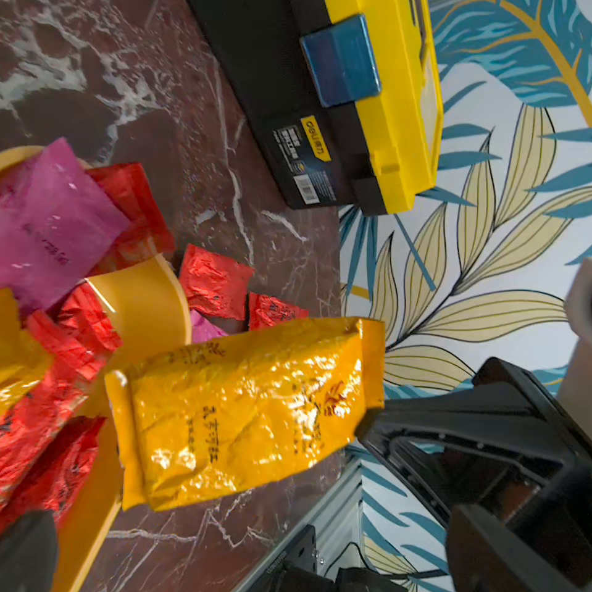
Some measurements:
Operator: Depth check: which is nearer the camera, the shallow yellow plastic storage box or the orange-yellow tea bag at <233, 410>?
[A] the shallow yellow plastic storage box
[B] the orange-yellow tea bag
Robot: B
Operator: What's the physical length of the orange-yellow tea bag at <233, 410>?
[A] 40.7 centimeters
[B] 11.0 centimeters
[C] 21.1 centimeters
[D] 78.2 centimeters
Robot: B
